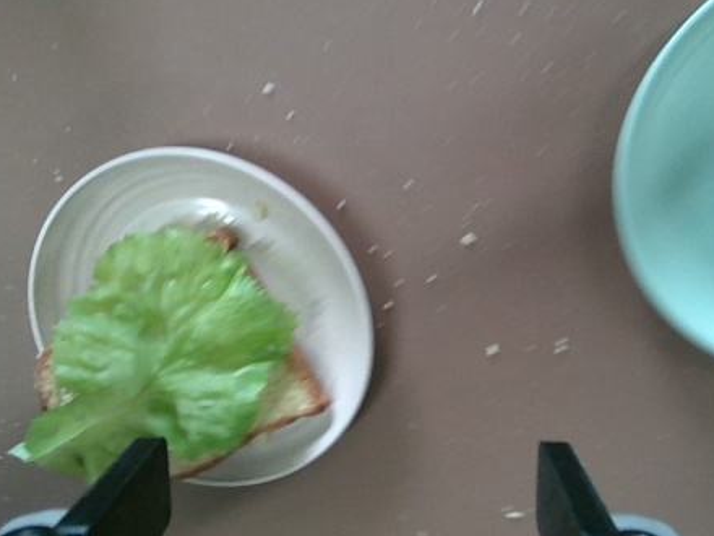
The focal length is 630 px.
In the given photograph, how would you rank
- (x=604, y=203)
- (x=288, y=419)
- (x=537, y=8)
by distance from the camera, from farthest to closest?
(x=288, y=419) → (x=604, y=203) → (x=537, y=8)

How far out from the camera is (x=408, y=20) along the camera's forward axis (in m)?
0.300

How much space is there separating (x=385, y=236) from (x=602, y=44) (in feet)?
0.475

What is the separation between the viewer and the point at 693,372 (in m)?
0.324

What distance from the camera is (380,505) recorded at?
1.295ft

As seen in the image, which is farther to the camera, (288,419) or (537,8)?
(288,419)

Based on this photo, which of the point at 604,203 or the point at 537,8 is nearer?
the point at 537,8

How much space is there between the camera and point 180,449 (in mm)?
339

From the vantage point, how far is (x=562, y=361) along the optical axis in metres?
0.338

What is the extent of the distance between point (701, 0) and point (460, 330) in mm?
201

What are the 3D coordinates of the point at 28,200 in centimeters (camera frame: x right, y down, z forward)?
(-19.3, -4.0, 38.0)

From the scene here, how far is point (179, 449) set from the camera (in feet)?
1.113

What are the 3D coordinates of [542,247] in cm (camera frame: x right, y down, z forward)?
(9.6, -1.1, 32.0)

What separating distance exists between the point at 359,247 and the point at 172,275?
0.098m

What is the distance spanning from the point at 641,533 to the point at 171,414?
0.271 meters

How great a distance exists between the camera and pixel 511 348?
342mm

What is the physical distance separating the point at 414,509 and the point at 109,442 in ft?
0.591

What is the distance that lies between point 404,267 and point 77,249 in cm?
18.5

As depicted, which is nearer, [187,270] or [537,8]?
[537,8]

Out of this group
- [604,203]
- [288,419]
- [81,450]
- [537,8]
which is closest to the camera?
[537,8]

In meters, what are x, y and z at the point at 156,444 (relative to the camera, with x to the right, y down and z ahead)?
(-0.046, 0.040, 0.151)

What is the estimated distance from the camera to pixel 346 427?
15.06 inches

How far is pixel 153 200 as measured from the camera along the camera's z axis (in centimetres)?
35.0
